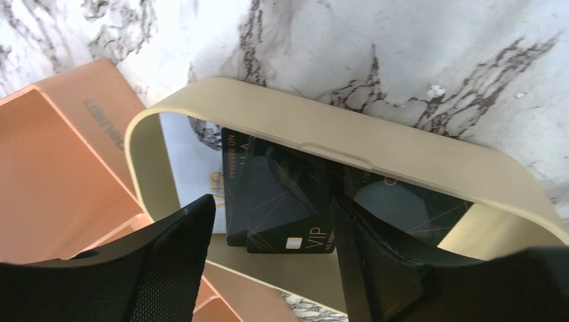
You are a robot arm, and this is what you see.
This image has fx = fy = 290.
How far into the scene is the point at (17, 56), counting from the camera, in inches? About 7.4in from the camera.
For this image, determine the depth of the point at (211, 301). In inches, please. Approximately 8.6in.
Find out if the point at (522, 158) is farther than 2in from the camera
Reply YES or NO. YES
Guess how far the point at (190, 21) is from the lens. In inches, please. Depth: 5.3in.
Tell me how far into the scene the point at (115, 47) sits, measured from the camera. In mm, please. Estimated at 157mm.
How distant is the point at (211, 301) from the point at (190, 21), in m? Somewhere around 0.190m.
